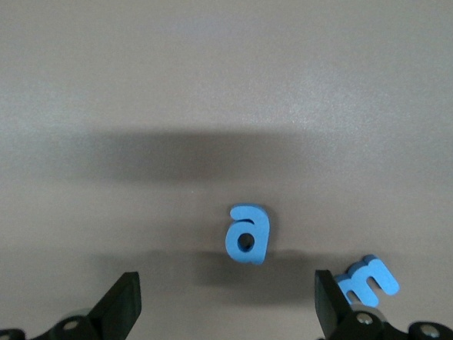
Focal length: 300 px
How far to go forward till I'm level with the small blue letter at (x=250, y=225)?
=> 0.7 centimetres
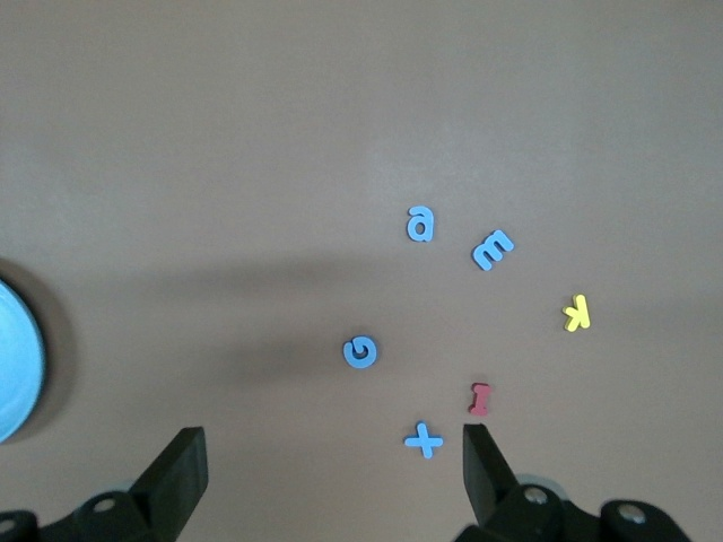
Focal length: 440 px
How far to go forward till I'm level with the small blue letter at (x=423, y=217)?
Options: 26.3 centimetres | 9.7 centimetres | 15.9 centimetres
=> 26.3 centimetres
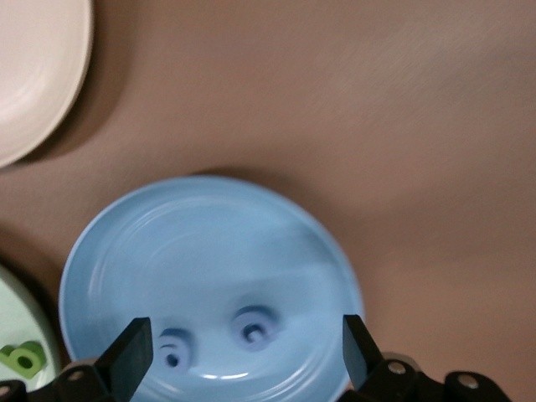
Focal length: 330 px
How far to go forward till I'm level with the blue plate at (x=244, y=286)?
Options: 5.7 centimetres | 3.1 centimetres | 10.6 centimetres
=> 5.7 centimetres
